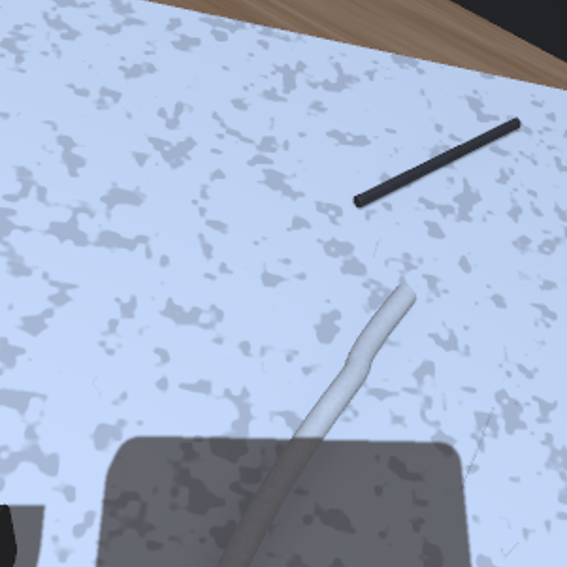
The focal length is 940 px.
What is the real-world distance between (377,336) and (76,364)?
5.8 cm

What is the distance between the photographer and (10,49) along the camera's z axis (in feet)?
0.714

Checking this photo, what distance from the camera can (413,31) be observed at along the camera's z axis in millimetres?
261

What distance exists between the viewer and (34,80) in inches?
8.42

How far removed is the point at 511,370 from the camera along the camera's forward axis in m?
0.195

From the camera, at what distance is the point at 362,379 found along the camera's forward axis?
180 millimetres

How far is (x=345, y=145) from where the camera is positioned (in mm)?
225

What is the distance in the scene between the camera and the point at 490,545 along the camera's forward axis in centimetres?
16.9

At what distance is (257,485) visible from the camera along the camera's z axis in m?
0.166

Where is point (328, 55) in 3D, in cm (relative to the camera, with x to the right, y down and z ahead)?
(1.2, -5.8, 24.4)

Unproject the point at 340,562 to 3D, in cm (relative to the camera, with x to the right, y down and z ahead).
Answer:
(1.0, 4.9, 16.0)

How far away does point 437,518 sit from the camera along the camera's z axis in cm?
17.0

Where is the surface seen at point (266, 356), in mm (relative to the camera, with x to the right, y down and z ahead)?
(-3, 14, 183)
